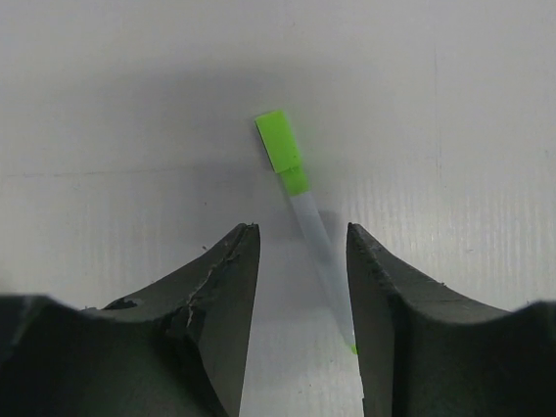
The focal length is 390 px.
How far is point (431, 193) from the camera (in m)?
0.169
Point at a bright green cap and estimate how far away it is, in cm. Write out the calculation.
Position in the image: (273, 125)
Endpoints: (268, 112), (299, 193)
Apparent span = sqrt((299 - 268)^2 + (193 - 112)^2) = 87 px
Physical span: about 3.6 cm
Depth = focal length * physical span / apparent span = 390 * 3.6 / 87 = 16.1 cm
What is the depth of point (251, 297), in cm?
13.3
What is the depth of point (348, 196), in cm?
16.8
